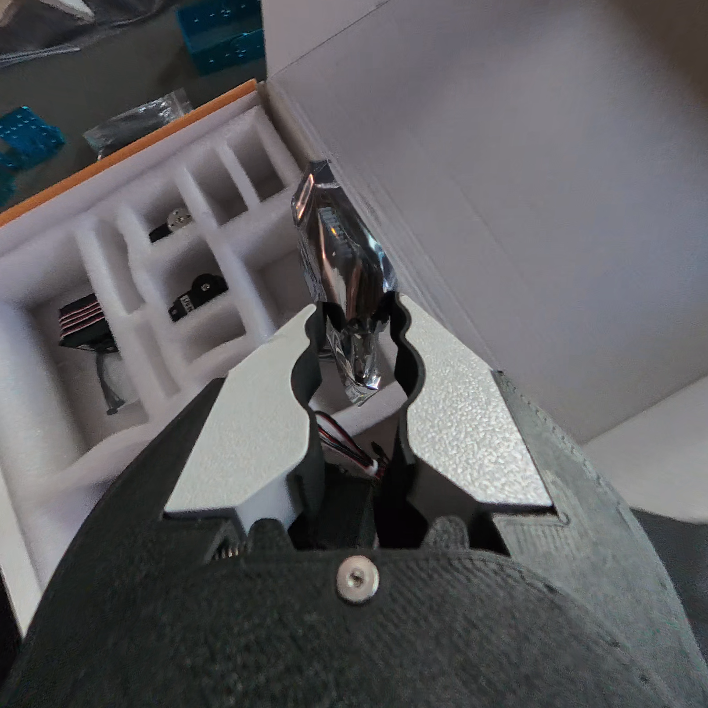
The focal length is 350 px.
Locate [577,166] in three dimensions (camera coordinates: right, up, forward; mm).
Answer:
(139, 117, 209)

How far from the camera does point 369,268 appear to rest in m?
0.132

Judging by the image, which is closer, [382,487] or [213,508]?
[213,508]

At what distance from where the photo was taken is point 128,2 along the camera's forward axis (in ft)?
1.207

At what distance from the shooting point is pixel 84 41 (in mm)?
368

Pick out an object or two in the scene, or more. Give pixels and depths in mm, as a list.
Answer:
- silver foil bag (338,249): 134 mm
- white lid (534,140): 214 mm
- wired servo (83,322): 296 mm

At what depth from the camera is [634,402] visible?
195 millimetres

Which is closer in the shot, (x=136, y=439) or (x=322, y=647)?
(x=322, y=647)

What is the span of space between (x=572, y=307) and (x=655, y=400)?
6.6 cm

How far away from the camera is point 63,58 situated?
0.368m

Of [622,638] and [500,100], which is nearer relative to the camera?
[622,638]

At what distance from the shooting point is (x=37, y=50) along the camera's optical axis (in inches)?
14.54

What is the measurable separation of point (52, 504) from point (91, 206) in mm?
212

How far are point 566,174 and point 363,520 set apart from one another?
242 mm

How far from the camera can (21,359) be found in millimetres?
282

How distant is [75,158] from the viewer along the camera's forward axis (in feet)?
1.156

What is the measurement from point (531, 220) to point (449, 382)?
6.79 inches

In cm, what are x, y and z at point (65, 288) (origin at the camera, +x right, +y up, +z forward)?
(-25.3, 5.9, 31.5)
